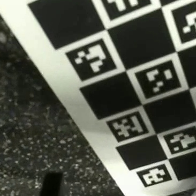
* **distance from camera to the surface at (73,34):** 13.9 cm
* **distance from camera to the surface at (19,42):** 15.4 cm
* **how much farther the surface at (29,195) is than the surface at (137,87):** 7.2 cm
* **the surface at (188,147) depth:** 18.5 cm
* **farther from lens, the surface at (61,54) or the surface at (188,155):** The surface at (188,155)
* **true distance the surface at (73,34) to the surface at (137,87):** 3.5 cm
